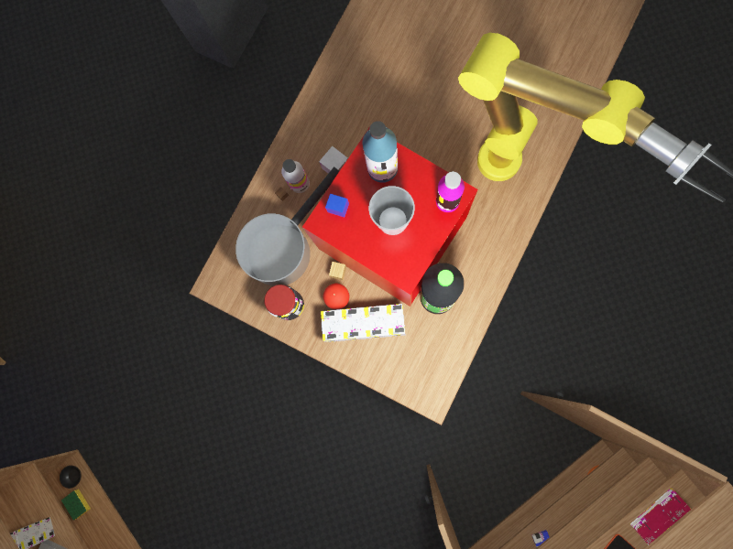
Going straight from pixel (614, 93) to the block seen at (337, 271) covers 0.72 meters.
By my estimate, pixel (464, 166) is 1.47 meters from the camera.
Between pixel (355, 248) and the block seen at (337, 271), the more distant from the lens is the block seen at (337, 271).
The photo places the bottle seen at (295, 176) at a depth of 1.38 meters.
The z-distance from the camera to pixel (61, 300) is 2.48 meters.
